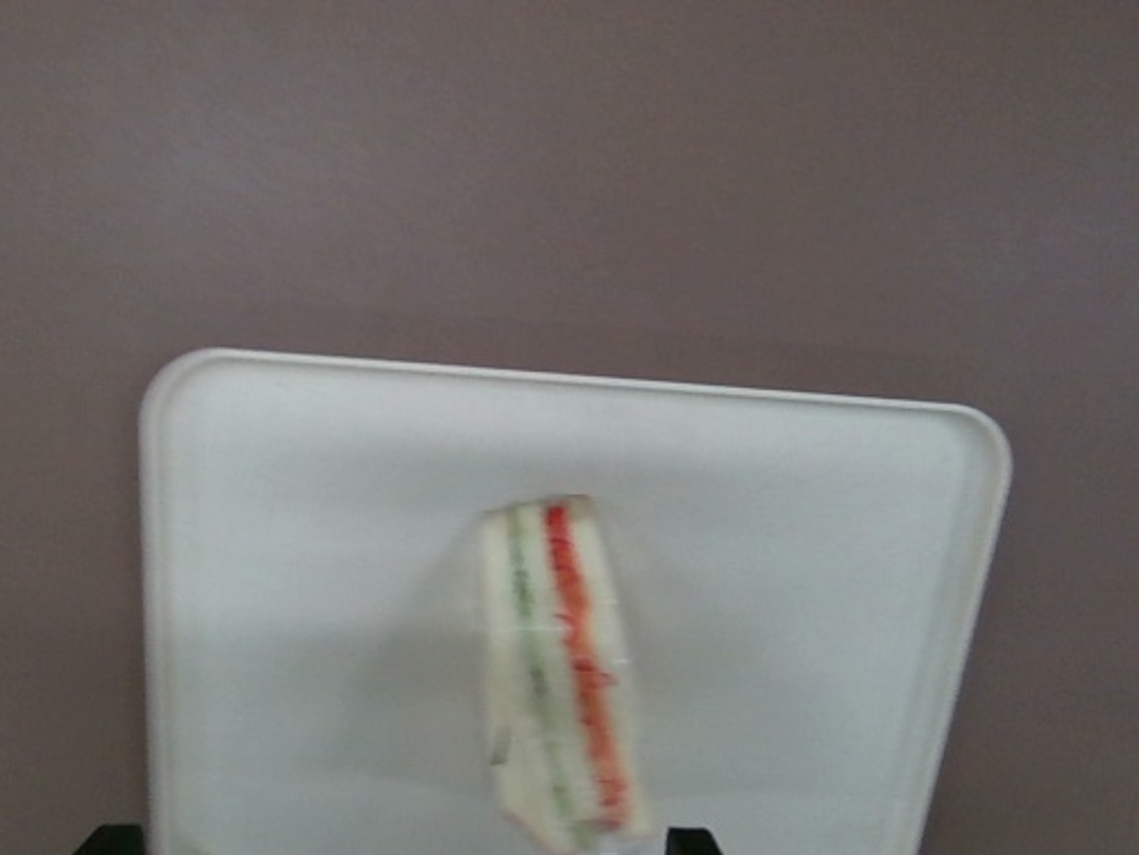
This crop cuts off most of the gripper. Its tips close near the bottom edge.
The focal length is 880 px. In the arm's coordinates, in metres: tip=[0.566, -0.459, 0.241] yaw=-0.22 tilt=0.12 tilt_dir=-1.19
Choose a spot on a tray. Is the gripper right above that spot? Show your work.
Tray: at (802, 538)
Spot straight below the gripper: (412, 537)
Gap right in the image ≈ 0.178 m
Gap up in the image ≈ -0.005 m
Image right, in the arm's axes = (cos(yaw), sin(yaw)) = (cos(-0.22), sin(-0.22)) = (0.976, -0.218)
Image up, in the arm's axes = (-sin(yaw), cos(yaw)) = (0.218, 0.976)
Move = gap right × image right + gap up × image up = 0.178 × (0.976, -0.218) + (-0.005) × (0.218, 0.976) = (0.173, -0.044) m
New position = tip + move = (0.566, -0.459) + (0.173, -0.044) = (0.739, -0.503) m
Length of the move = √(0.173² + (-0.044)²) = 0.179 m
Lined up (within 0.02 m)? 0.179 ≥ 0.02, so no
